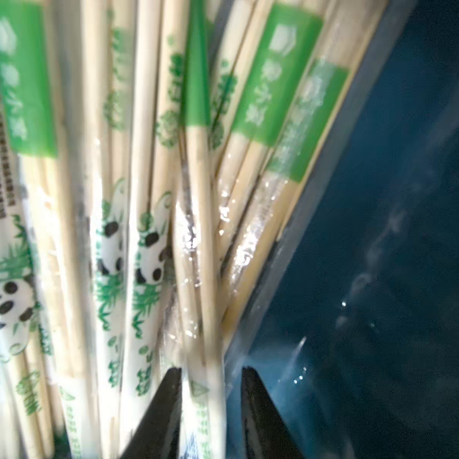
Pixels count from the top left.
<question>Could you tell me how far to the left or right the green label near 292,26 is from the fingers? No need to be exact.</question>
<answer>Right 0.02m.</answer>
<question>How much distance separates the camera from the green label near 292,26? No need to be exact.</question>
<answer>0.06m.</answer>
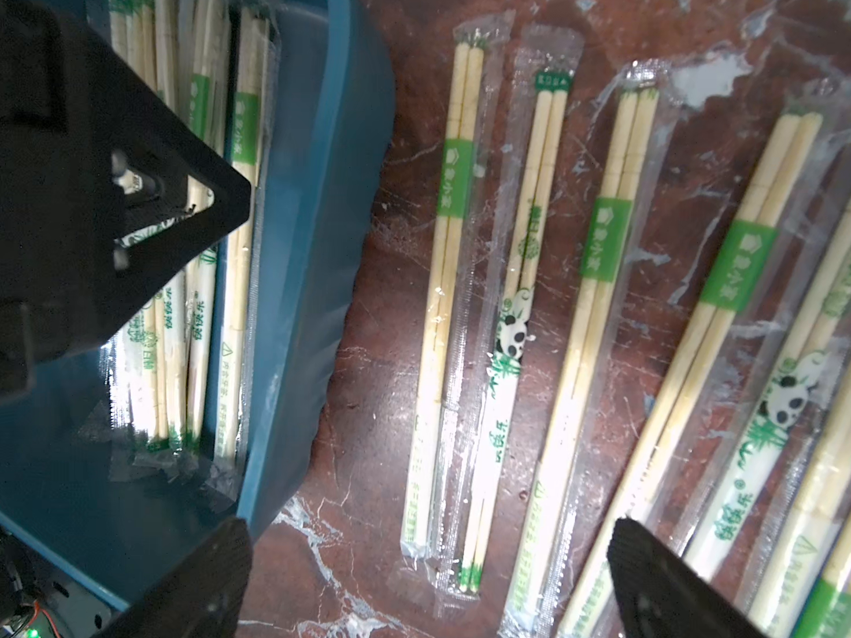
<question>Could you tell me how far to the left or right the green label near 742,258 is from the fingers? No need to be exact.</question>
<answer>Right 0.10m.</answer>
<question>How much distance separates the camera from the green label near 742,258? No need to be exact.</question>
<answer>0.13m.</answer>
